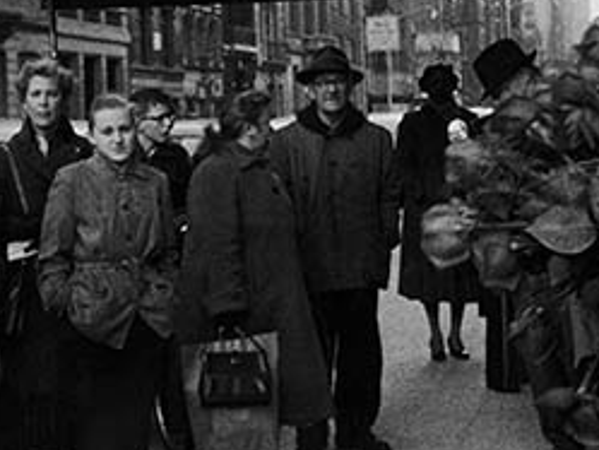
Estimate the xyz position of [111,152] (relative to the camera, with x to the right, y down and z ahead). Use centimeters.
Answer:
(-87, -33, 694)

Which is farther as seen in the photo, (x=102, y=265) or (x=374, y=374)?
(x=374, y=374)

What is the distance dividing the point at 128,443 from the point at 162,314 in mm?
584

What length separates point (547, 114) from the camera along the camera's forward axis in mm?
2044

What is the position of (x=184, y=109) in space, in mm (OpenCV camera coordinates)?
(-3525, -3529, 45791)

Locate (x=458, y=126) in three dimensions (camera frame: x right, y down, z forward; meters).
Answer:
(1.25, -0.78, 11.85)

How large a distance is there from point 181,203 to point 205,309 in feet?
10.8

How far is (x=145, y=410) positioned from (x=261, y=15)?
57.7m

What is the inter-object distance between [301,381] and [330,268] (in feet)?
3.08

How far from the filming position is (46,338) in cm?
746

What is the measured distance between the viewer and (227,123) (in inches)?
353

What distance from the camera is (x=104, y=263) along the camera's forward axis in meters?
6.70

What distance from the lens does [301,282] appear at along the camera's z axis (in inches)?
318

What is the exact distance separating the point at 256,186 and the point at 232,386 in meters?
1.12

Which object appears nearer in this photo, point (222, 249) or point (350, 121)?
point (222, 249)

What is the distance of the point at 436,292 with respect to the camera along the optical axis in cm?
1112

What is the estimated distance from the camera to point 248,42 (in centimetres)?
6111

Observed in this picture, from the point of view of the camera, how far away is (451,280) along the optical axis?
10.9m

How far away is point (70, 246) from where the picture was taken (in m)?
6.80

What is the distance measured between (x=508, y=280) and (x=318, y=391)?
19.8ft
